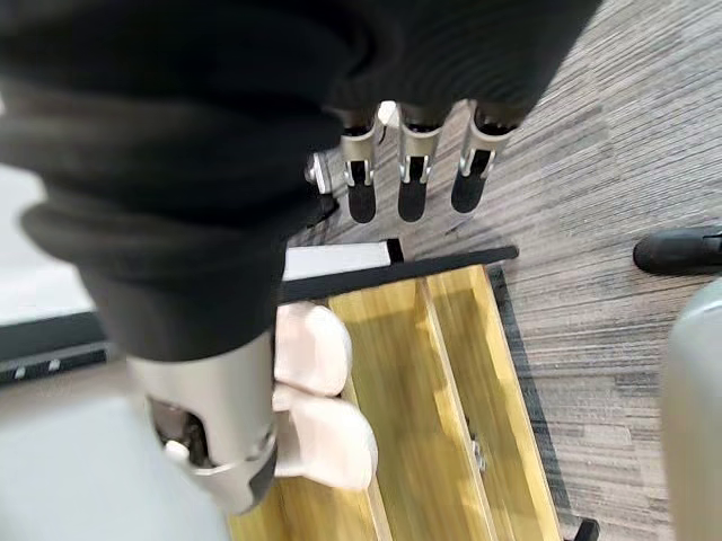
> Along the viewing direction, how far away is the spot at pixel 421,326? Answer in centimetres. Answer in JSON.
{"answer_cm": 48.0}
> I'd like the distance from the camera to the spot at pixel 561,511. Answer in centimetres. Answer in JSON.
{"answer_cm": 64.8}
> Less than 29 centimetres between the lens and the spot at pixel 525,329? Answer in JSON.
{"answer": false}
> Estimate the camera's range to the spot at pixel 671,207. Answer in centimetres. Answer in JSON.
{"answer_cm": 48.7}
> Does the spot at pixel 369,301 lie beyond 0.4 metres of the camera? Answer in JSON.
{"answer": true}
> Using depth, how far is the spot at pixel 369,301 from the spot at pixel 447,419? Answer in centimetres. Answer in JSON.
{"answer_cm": 19.8}
